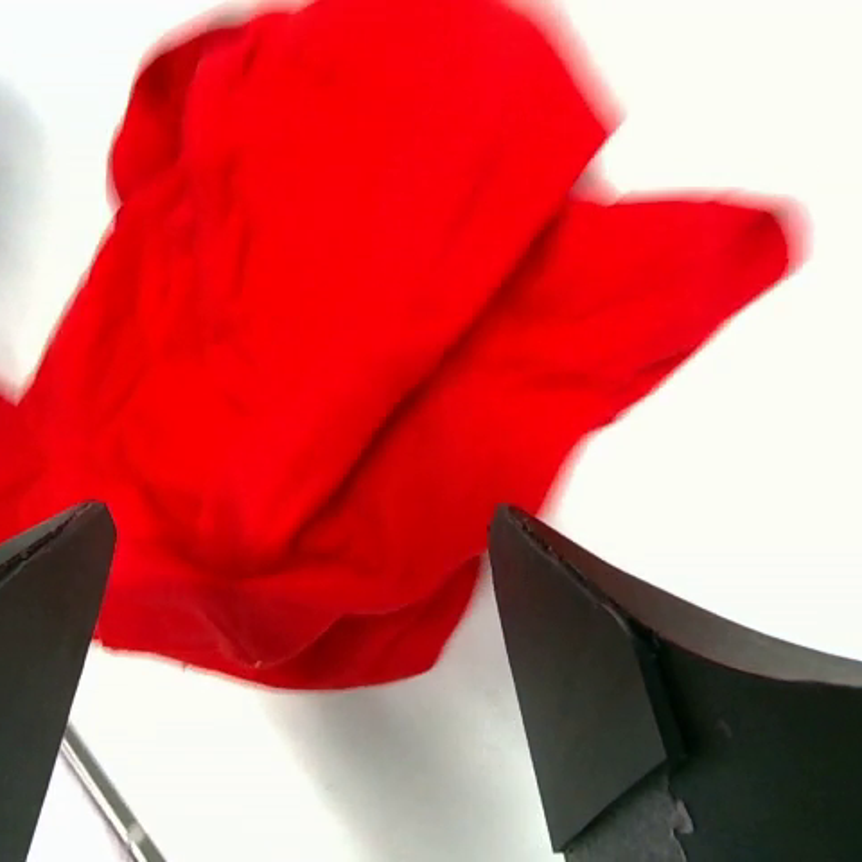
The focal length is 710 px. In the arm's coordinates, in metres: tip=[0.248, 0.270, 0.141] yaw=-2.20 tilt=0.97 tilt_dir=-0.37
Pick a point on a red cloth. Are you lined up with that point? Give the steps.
Red cloth: at (358, 313)
Spot straight below the gripper: (382, 505)
Error right in the image: about -0.004 m
Error up in the image: about 0.054 m
Image right, in the arm's axes = (cos(yaw), sin(yaw)) = (cos(-2.20), sin(-2.20)) = (-0.589, -0.808)
Image up, in the arm's axes = (-sin(yaw), cos(yaw)) = (0.808, -0.589)
Move = error right * image right + error up * image up = -0.004 * (-0.589, -0.808) + 0.054 * (0.808, -0.589) = (0.046, -0.029) m
Target = tip + move = (0.248, 0.270) + (0.046, -0.029) = (0.294, 0.241) m
Distance to move = sqrt(0.046^2 + (-0.029)^2) = 0.054 m
Lined up (within 0.02 m)? 0.054 >= 0.02, so no
